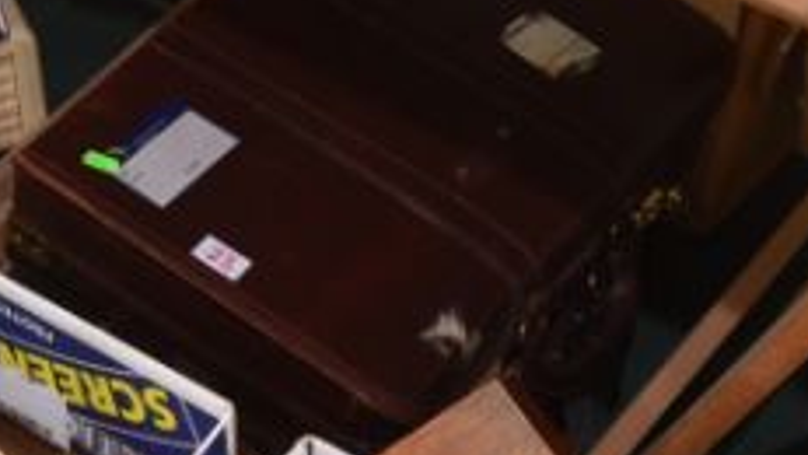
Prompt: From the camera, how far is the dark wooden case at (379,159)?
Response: ~167.0 centimetres

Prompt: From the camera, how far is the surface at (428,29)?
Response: ~171.5 centimetres

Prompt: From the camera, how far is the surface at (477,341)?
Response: ~161.2 centimetres

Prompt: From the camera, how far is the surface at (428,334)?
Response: ~160.9 centimetres

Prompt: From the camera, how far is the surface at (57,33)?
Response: ~211.6 centimetres

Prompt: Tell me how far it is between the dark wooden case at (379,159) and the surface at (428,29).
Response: ~10.0 centimetres

